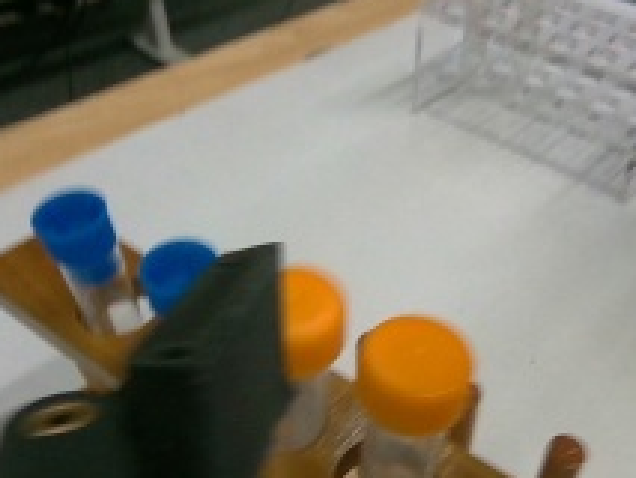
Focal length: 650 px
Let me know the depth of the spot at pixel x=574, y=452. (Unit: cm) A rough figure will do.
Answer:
About 15 centimeters from the camera.
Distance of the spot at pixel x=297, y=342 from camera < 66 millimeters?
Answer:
no
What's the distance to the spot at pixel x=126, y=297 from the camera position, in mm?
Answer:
It's 179 millimeters away.
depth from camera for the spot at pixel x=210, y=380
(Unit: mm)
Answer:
That's 70 millimeters.
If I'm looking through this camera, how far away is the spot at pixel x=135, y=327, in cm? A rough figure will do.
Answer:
Its depth is about 18 centimeters.
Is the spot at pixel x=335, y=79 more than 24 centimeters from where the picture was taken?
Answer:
yes
